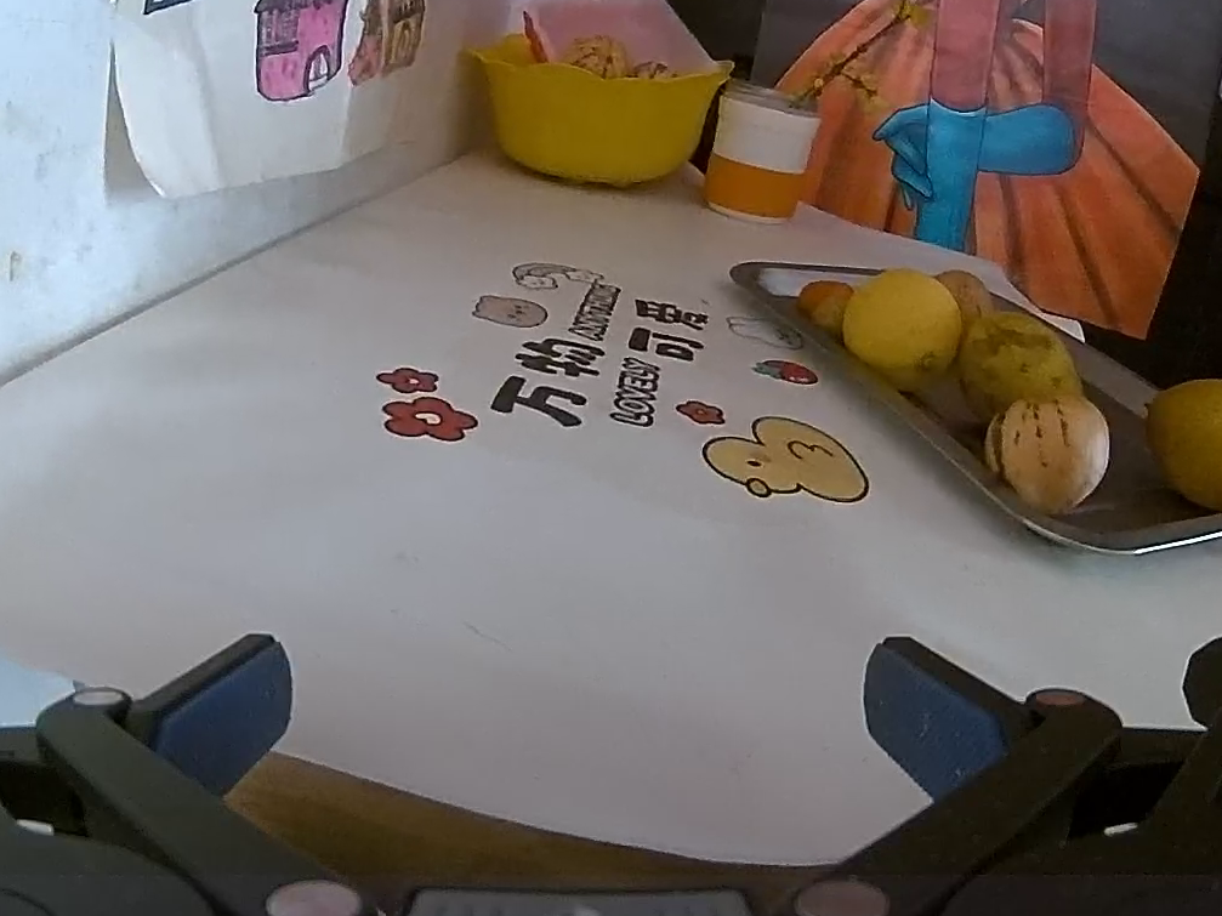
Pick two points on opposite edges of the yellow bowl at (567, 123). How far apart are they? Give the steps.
Real span ≈ 16.8 cm
Edge pixels: (491, 99), (702, 130)
Span in pixels = sqrt((702 - 491)^2 + (130 - 99)^2) = 213 px
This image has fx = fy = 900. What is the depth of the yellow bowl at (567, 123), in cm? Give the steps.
Depth = focal length * real span / span in pixels = 900 * 16.8 / 213 = 71.0 cm
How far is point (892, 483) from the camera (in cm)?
30.9
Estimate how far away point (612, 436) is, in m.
0.304
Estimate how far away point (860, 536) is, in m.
0.271
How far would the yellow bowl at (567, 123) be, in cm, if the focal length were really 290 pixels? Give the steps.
Depth = focal length * real span / span in pixels = 290 * 16.8 / 213 = 22.9 cm
